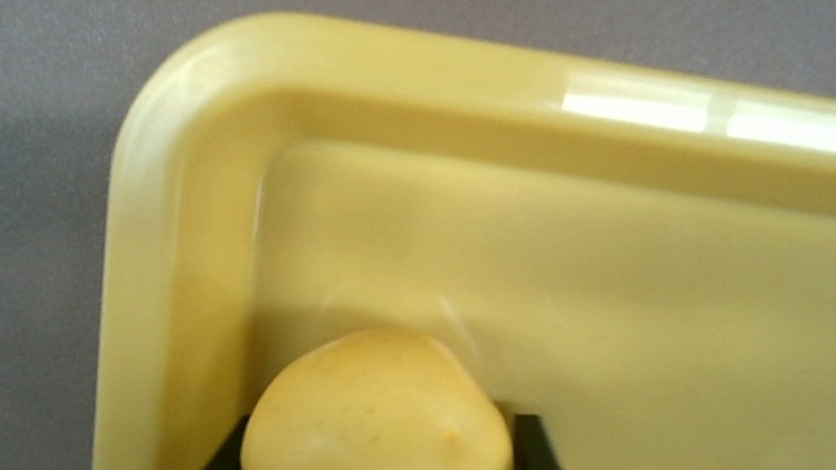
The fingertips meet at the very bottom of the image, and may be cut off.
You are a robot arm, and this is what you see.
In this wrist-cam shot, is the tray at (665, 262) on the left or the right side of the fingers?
right
